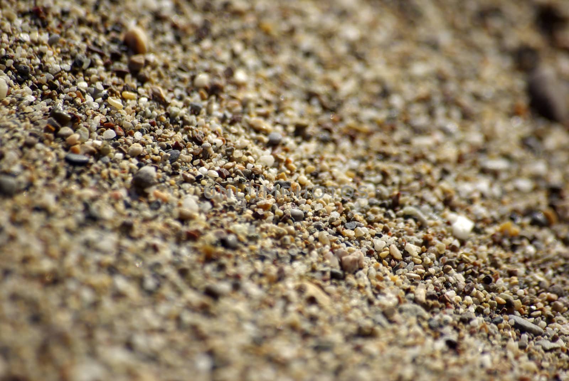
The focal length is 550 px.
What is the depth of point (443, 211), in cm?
11.7
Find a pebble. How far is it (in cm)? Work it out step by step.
Position in the image: (547, 94)
Endpoints: (536, 68), (559, 121)
Size in the image = sqrt((559 - 536)^2 + (121 - 68)^2) = 58 px
Actual size: about 1.5 cm
Depth = focal length * actual size / size in the image = 550 * 1.5 / 58 = 14.2 cm
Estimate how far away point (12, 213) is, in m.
0.088
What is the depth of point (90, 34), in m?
0.114
